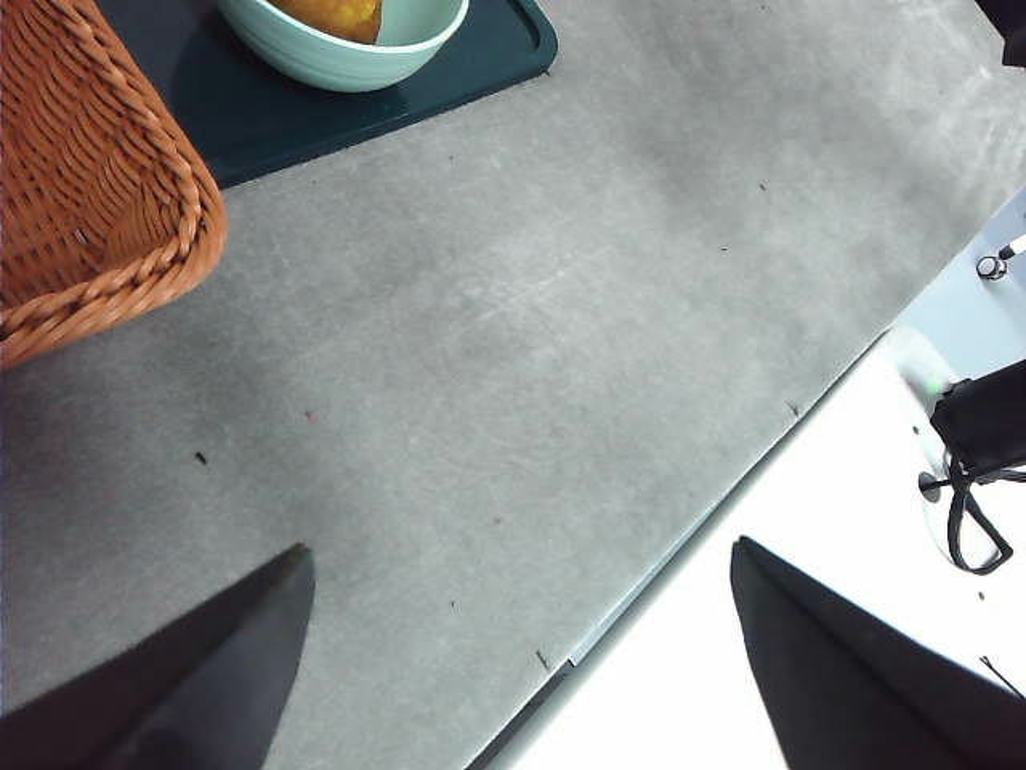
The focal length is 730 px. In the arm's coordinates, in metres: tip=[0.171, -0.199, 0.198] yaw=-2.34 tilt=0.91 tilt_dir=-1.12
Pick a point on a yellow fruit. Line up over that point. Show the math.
Yellow fruit: pixel (340, 24)
Spot straight below the gripper: (331, 673)
Offset right in the image ≈ -0.038 m
Offset up in the image ≈ 0.259 m
Image right, in the arm's axes = (cos(yaw), sin(yaw)) = (cos(-2.34), sin(-2.34)) = (-0.696, -0.718)
Image up, in the arm's axes = (-sin(yaw), cos(yaw)) = (0.718, -0.696)
Move = offset right × image right + offset up × image up = -0.038 × (-0.696, -0.718) + 0.259 × (0.718, -0.696) = (0.212, -0.153) m
New position = tip + move = (0.171, -0.199) + (0.212, -0.153) = (0.383, -0.352) m
Distance to move = √(0.212² + (-0.153)²) = 0.261 m
Lined up before moving (within 0.02 m)? 0.261 ≥ 0.02, so no
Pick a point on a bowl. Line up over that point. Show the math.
Bowl: pixel (315, 56)
Spot straight below the gripper: (331, 673)
Offset right in the image ≈ -0.046 m
Offset up in the image ≈ 0.236 m
Image right, in the arm's axes = (cos(yaw), sin(yaw)) = (cos(-2.34), sin(-2.34)) = (-0.696, -0.718)
Image up, in the arm's axes = (-sin(yaw), cos(yaw)) = (0.718, -0.696)
Move = offset right × image right + offset up × image up = -0.046 × (-0.696, -0.718) + 0.236 × (0.718, -0.696) = (0.201, -0.131) m
New position = tip + move = (0.171, -0.199) + (0.201, -0.131) = (0.372, -0.330) m
Distance to move = √(0.201² + (-0.131)²) = 0.240 m
Lined up before moving (within 0.02 m)? 0.240 ≥ 0.02, so no
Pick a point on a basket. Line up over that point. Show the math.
Basket: pixel (116, 223)
Spot straight below the gripper: (331, 673)
Offset right in the image ≈ -0.101 m
Offset up in the image ≈ 0.143 m
Image right, in the arm's axes = (cos(yaw), sin(yaw)) = (cos(-2.34), sin(-2.34)) = (-0.696, -0.718)
Image up, in the arm's axes = (-sin(yaw), cos(yaw)) = (0.718, -0.696)
Move = offset right × image right + offset up × image up = -0.101 × (-0.696, -0.718) + 0.143 × (0.718, -0.696) = (0.173, -0.027) m
New position = tip + move = (0.171, -0.199) + (0.173, -0.027) = (0.344, -0.226) m
Distance to move = √(0.173² + (-0.027)²) = 0.175 m
Lined up before moving (within 0.02 m)? 0.175 ≥ 0.02, so no
